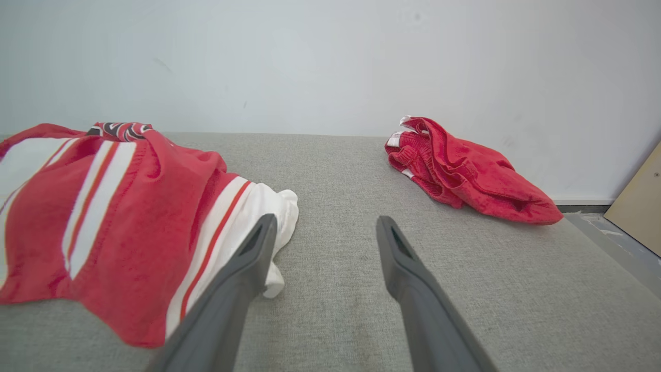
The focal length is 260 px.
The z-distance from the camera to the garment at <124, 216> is 12.4 cm.
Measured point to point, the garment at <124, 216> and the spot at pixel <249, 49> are 51.7 cm apart.
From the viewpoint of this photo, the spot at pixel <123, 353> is 14.1 cm away.
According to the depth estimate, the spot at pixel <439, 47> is 56.6 cm from the camera.
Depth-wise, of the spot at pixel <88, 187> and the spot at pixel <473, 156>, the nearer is the spot at pixel <88, 187>.
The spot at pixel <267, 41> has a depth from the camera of 53.1 cm.
